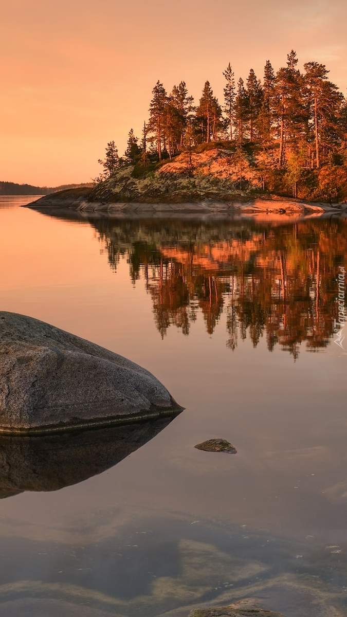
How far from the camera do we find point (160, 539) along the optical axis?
7219 millimetres

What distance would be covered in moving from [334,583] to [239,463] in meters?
3.16

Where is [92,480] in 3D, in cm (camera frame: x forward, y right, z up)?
(915, -119, -252)

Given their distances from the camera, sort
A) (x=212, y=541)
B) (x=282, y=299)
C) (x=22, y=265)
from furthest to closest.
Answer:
(x=22, y=265)
(x=282, y=299)
(x=212, y=541)

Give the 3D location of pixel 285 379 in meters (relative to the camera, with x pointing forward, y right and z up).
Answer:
(13.34, 2.40, -1.52)

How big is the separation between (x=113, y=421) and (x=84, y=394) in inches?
29.3

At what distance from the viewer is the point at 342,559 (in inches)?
261

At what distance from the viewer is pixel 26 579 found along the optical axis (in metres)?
6.44

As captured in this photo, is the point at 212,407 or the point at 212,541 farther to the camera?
the point at 212,407

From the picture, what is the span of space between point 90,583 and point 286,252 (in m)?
34.4

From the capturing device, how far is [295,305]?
2152 cm

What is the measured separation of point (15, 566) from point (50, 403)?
4587 millimetres

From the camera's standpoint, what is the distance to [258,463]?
925 centimetres

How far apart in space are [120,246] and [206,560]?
1682 inches

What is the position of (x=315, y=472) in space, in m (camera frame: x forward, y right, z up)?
(8.82, 2.01, -2.32)

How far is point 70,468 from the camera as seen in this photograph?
967 cm

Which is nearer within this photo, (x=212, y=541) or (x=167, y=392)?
(x=212, y=541)

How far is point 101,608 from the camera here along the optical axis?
19.6 ft

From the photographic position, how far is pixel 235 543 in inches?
278

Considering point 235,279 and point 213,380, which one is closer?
point 213,380

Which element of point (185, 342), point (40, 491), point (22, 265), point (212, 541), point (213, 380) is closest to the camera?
point (212, 541)

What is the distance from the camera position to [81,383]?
11.3 m

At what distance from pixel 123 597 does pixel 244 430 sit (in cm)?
486
